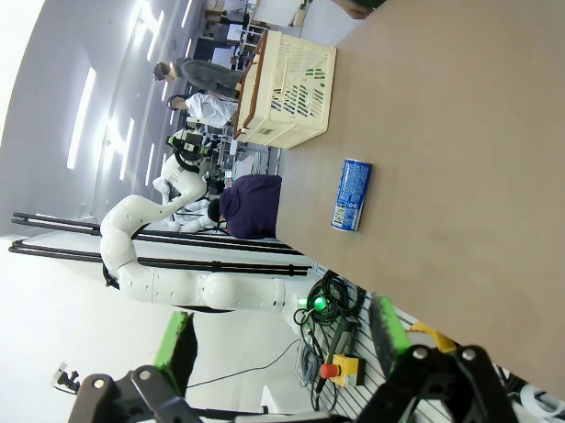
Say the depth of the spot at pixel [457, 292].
About 35.2 cm.
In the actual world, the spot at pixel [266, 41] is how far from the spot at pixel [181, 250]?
About 132.2 cm.
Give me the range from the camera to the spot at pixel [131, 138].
About 381.4 cm.
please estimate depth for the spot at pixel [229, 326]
About 143.3 cm.
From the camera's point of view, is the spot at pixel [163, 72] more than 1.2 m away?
Yes.
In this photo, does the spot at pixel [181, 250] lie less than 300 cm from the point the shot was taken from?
Yes.
